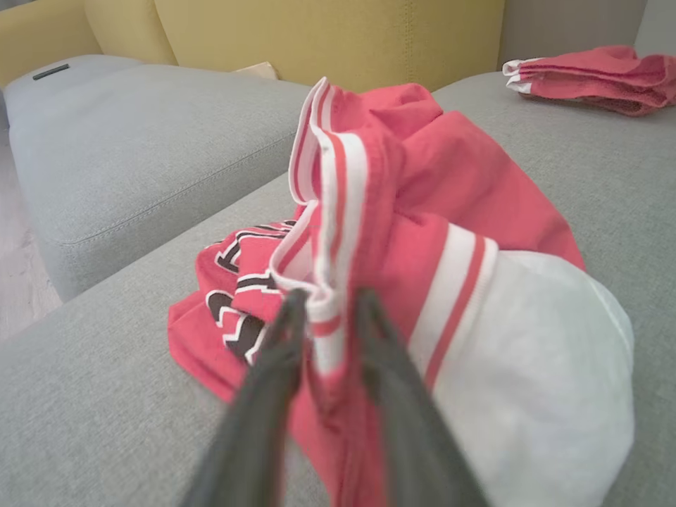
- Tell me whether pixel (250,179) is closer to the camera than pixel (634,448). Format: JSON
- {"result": false}
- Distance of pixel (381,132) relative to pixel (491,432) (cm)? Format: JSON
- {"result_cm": 10.6}
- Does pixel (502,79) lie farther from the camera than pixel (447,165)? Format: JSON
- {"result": true}
